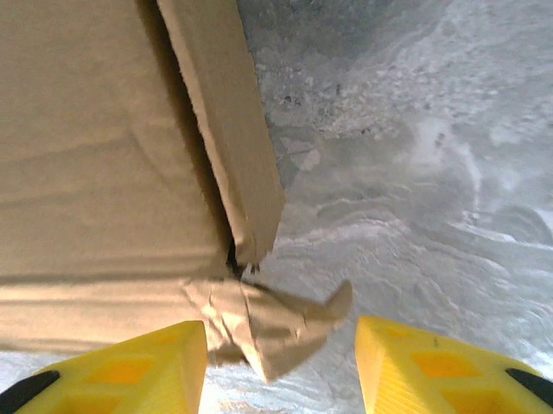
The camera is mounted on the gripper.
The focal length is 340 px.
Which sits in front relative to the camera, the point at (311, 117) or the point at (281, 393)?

the point at (311, 117)

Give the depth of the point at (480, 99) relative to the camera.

111 mm

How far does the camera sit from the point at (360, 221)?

142 mm

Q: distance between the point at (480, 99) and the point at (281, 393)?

190 mm

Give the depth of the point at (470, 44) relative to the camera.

104 mm

